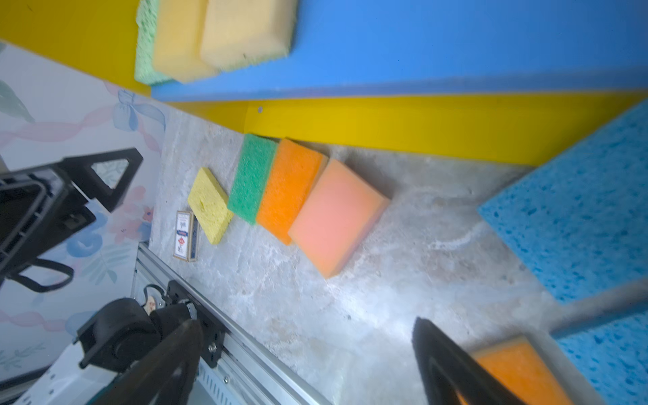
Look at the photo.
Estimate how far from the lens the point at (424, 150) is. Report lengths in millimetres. 209 mm
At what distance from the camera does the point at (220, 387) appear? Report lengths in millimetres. 370 mm
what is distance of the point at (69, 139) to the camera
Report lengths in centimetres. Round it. 48 cm
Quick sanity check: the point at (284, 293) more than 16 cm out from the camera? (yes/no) yes
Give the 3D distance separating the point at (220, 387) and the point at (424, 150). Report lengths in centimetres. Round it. 44 cm
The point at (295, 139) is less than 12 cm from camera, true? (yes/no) no
